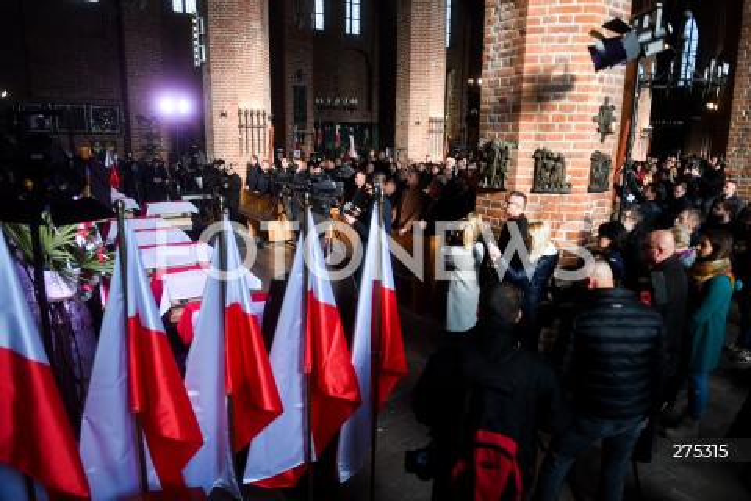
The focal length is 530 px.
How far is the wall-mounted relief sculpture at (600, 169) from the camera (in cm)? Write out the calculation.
Opposite edges: (600, 151), (596, 193)
Real span ≈ 39.3 cm
Span in pixels = √((600 − 596)² + (193 − 151)²) = 42 px
Depth = focal length × real span / span in pixels = 530 × 39.3 / 42 = 495.9 cm
